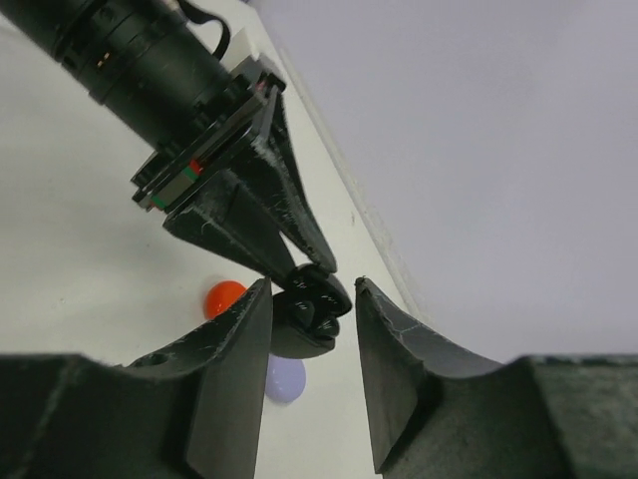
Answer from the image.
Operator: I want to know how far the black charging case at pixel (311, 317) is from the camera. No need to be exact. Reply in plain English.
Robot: The distance from the camera to the black charging case at pixel (311, 317) comes out to 199 mm.
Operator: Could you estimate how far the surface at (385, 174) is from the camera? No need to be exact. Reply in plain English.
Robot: The z-distance from the camera to the surface at (385, 174) is 663 mm.
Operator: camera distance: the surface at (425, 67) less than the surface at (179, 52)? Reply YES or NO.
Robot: NO
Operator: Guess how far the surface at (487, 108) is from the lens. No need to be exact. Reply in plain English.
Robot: The distance from the camera to the surface at (487, 108) comes out to 566 mm.
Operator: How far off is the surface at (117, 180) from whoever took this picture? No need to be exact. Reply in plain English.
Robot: The distance from the camera to the surface at (117, 180) comes out to 322 mm.
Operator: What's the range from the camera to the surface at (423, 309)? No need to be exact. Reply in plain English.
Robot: Seen from the camera, the surface at (423, 309) lies at a depth of 665 mm.
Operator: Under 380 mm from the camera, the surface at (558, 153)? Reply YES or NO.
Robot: NO
